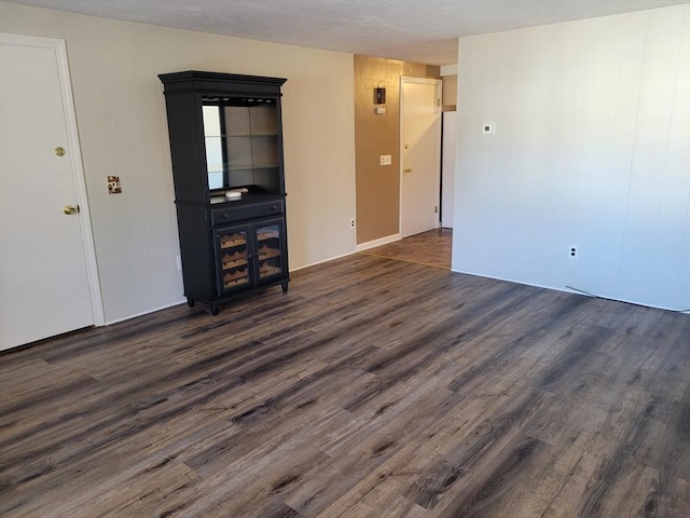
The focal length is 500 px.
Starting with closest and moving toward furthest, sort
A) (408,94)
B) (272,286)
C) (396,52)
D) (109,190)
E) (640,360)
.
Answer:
(640,360)
(109,190)
(272,286)
(396,52)
(408,94)

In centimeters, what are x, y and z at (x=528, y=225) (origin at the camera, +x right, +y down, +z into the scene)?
(179, -33, 490)

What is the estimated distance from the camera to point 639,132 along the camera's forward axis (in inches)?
162

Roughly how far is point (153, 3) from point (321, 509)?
10.7 feet

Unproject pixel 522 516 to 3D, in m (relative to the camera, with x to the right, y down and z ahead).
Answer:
(0.72, 1.05, 2.06)

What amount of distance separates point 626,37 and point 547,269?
2.08 m

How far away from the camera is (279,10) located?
3607 mm

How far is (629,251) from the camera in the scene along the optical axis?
436 cm

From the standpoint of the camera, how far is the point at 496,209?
5.09m

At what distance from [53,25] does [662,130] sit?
466 cm

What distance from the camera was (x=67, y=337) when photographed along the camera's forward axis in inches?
155

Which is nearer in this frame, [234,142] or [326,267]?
[234,142]

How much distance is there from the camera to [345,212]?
20.2 ft

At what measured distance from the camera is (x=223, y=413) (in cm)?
284

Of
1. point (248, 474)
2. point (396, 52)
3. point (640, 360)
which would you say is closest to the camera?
point (248, 474)

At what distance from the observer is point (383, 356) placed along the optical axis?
3500 mm

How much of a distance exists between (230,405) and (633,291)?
356 centimetres

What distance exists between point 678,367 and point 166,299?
3988mm

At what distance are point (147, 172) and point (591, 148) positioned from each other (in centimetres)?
382

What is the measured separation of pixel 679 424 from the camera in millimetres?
2645

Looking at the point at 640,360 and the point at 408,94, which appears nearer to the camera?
the point at 640,360

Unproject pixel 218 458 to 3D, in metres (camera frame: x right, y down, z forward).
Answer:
(-0.62, 0.97, 2.46)

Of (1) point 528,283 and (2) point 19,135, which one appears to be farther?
(1) point 528,283
